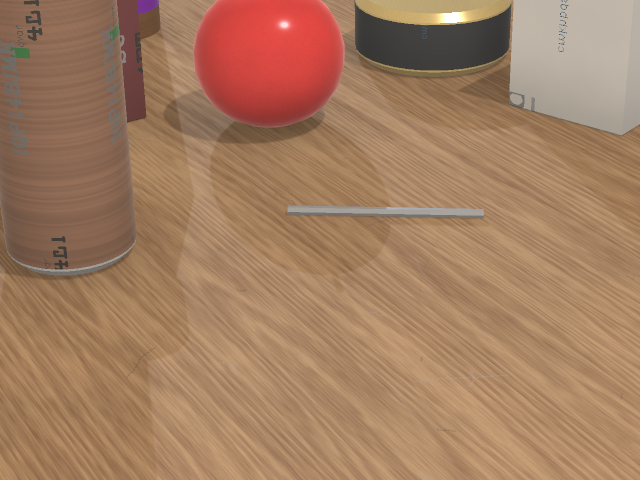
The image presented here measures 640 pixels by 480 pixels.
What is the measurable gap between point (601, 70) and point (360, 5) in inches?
5.90

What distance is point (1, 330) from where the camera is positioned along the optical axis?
52.9 cm

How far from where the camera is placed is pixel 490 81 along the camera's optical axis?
0.747 m

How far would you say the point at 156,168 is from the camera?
65.6 cm

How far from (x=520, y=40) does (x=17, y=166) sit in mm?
273

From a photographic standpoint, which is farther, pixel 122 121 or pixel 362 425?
pixel 122 121

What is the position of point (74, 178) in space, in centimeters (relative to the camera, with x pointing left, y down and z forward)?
(9.4, -2.4, 54.4)

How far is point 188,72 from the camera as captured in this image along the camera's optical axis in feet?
2.514

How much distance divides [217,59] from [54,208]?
0.479 feet

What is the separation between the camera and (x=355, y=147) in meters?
0.674

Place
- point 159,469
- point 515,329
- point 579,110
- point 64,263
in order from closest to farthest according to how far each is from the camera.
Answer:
point 159,469 → point 515,329 → point 64,263 → point 579,110

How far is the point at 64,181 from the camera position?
54.3 centimetres

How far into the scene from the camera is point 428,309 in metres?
0.538

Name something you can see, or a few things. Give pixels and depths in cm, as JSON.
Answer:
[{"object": "can", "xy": [432, 35], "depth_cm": 74.0}]

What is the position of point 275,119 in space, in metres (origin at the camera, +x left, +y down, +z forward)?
(0.021, -0.057, 0.675)

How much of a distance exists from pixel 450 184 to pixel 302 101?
0.278 feet

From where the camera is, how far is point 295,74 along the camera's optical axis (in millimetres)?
659

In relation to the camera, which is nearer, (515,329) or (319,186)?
(515,329)
